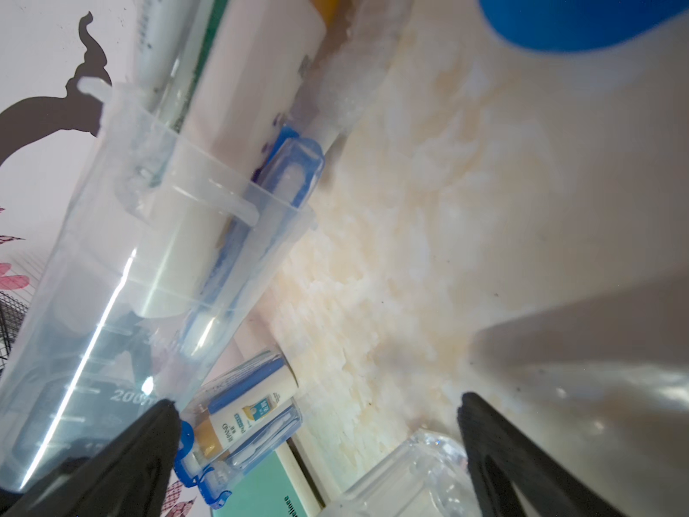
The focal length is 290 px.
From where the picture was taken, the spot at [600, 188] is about 6.7 centimetres away.
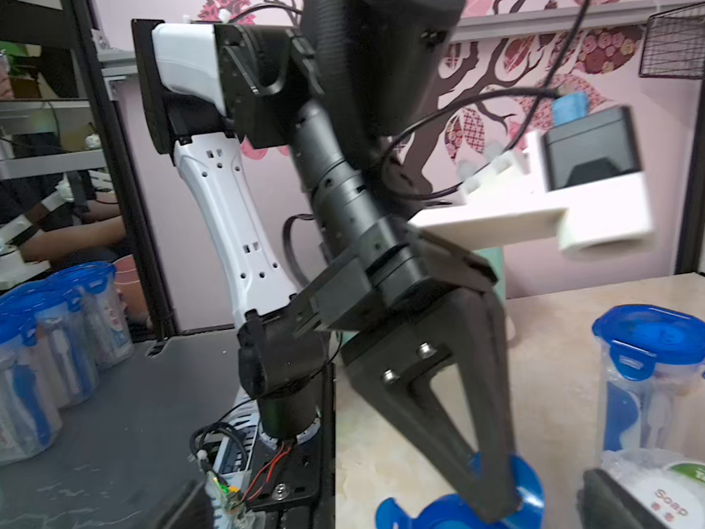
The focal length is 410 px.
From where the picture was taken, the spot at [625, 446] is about 33.4 centimetres away.
